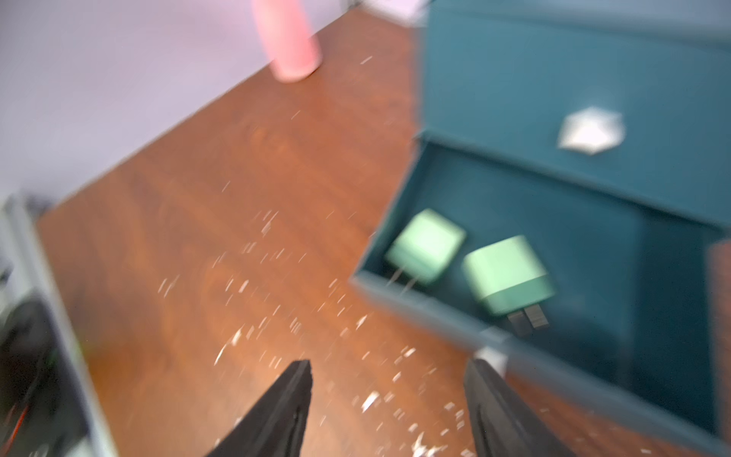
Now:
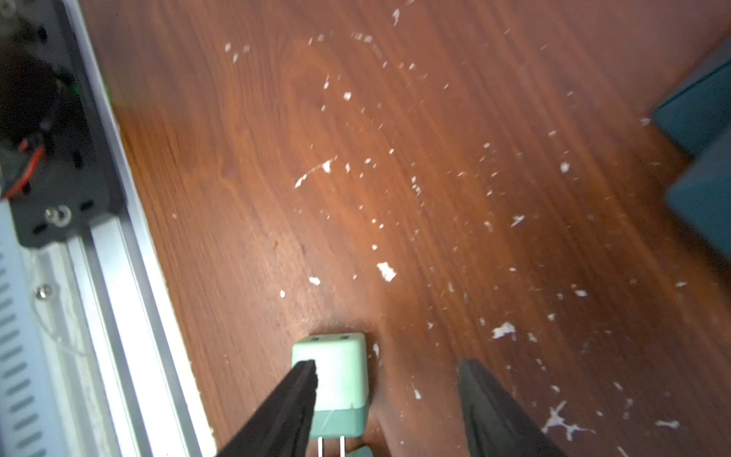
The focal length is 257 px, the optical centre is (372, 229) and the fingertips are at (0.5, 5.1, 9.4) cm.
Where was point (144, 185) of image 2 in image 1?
[106, 405]
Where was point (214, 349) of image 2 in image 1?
out of view
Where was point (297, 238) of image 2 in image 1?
[222, 397]
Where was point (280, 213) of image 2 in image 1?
[208, 384]
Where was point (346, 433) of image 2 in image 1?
out of view
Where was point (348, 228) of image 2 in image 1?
[256, 374]
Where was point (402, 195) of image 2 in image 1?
[288, 335]
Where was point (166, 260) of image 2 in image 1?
out of view
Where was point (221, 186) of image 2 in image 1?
[164, 382]
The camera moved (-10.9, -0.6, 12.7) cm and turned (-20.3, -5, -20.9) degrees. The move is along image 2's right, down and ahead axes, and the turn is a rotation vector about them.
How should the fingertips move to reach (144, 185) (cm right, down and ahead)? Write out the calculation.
In image 1: (106, 405)
Lens distortion: small, but non-square pixels can throw off triangulation
Depth ≈ 19.7 cm
Right of the camera ≈ -17.6 cm
Down from the camera ≈ -3.2 cm
From the fingertips = (right, down, depth) - fingertips = (-17.6, -3.2, 19.7) - (0.5, 5.1, 9.4) = (-18.1, -8.3, 10.3) cm
Would closing now pinch that exact spot? no
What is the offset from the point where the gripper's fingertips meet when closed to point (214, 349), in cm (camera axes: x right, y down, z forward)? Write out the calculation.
In image 1: out of view, so can't triangulate
Depth ≈ 17.5 cm
Right of the camera ≈ -10.9 cm
Down from the camera ≈ 7.7 cm
From the fingertips = (right, down, depth) - fingertips = (-10.9, 7.7, 17.5) - (0.5, 5.1, 9.4) = (-11.4, 2.6, 8.1) cm
Would closing now pinch that exact spot? no
